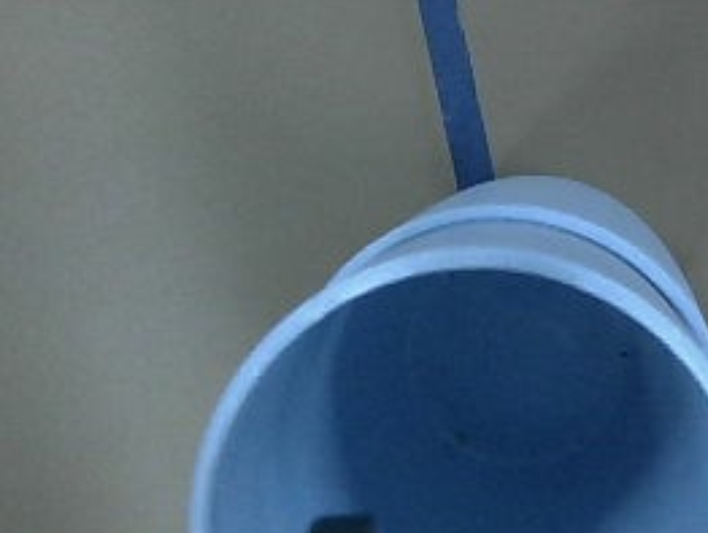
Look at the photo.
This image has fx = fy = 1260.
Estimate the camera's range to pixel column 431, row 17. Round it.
12 inches.
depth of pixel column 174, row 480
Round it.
14 inches.
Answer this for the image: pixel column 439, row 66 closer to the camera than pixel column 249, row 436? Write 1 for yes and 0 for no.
0
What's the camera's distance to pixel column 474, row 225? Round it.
8 inches.
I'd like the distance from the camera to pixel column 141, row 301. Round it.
14 inches.
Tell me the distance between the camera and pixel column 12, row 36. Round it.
13 inches.
